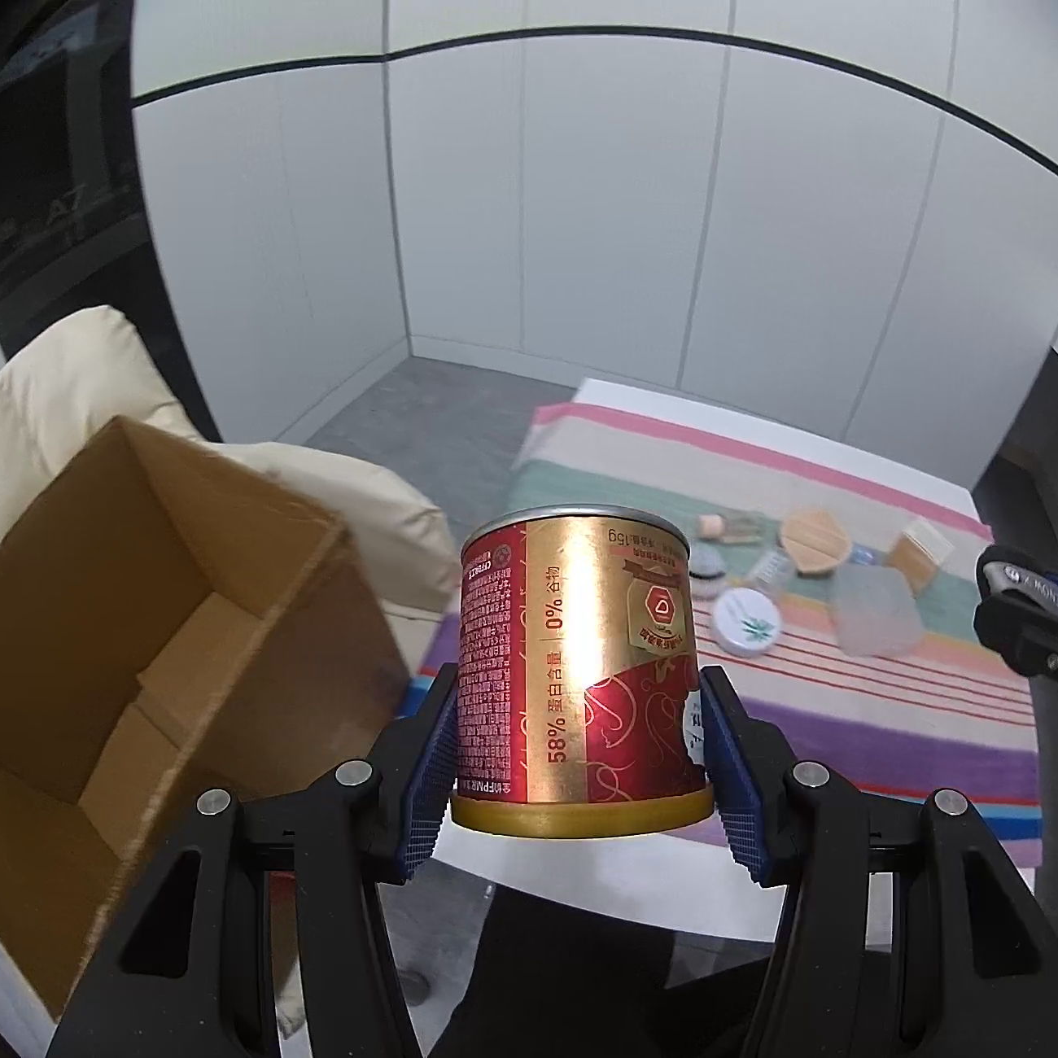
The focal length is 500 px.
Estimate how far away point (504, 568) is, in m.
0.096
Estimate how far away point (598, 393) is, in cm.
58.1
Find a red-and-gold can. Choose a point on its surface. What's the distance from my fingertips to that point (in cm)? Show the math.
Where the fingertips would meet: at (577, 680), depth ~ 13.1 cm
Red-and-gold can: at (579, 668), depth ~ 8.5 cm
Forward = object depth - fingertip depth = 8.5 - 13.1 = -4.6 cm
Right of the fingertips ~ 0.0 cm
Down from the fingertips ~ -1.4 cm
Distance = sqrt(forward**2 + right**2 + down**2) = sqrt((-4.6)**2 + 0.0**2 + (-1.4)**2) = 4.8 cm
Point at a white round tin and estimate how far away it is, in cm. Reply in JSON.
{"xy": [747, 623], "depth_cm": 35.9}
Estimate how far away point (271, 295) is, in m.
0.908
